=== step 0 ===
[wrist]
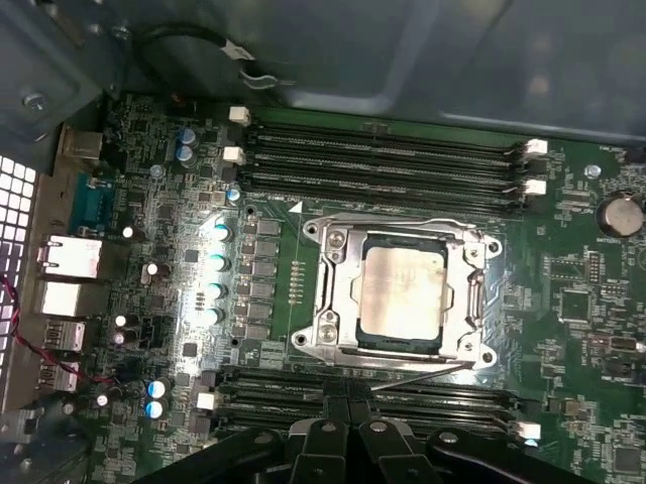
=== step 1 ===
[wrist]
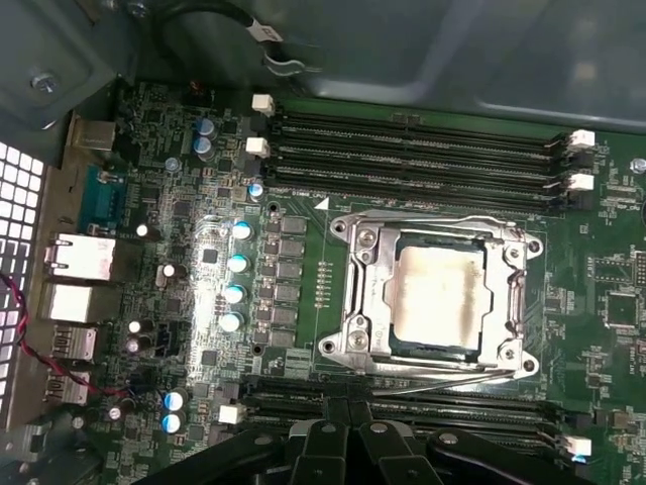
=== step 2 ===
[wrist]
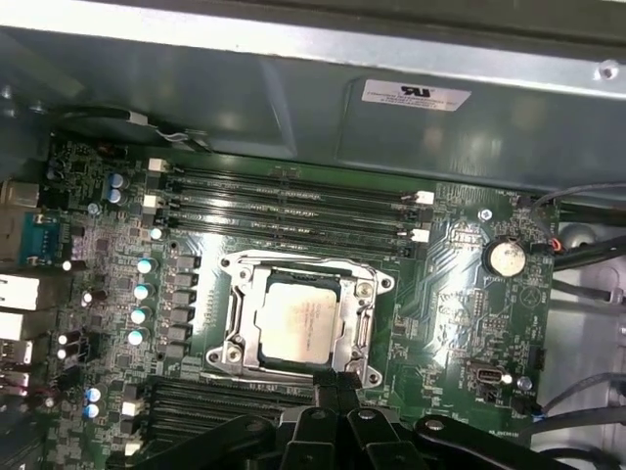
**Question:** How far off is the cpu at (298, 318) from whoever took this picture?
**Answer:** 0.221 meters

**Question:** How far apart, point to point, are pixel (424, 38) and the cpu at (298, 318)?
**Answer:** 0.169 meters

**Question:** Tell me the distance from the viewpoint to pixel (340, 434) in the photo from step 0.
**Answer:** 0.109 meters

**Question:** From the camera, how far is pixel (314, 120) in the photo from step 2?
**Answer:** 0.151 meters

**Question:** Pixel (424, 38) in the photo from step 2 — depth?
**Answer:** 0.078 meters

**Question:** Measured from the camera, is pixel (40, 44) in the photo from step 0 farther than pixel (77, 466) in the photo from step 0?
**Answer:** no

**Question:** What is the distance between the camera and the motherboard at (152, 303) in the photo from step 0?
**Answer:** 0.200 meters

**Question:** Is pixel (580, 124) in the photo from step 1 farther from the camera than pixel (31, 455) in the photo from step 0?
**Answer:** yes

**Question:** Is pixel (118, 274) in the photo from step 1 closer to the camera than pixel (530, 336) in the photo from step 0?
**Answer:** yes

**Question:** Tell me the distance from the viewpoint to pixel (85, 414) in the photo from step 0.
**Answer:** 0.194 meters

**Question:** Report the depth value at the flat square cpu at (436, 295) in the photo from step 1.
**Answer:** 0.182 meters

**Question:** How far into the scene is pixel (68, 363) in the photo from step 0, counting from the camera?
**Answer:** 0.181 meters

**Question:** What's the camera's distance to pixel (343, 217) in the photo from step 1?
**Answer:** 0.192 meters

